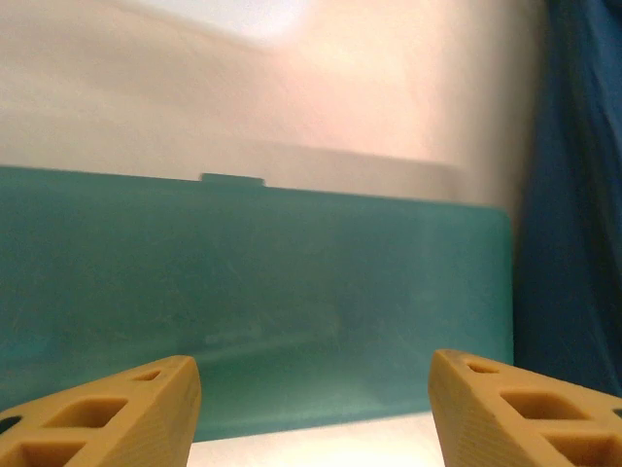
Q1. Do you think the spot at (130,243) or the spot at (496,328) is closer to the camera?
A1. the spot at (130,243)

Q2. I want to know how far the spot at (278,293) is from the camera. Answer in inches. No need to be exact.
A2. approximately 5 in

Q3. hey which is further back, the spot at (286,37) or the spot at (103,211)
A3. the spot at (286,37)

Q4. What depth would a depth sensor at the camera report for the green case at (253,292)? Answer in inches. No need to be exact.
A4. approximately 5 in

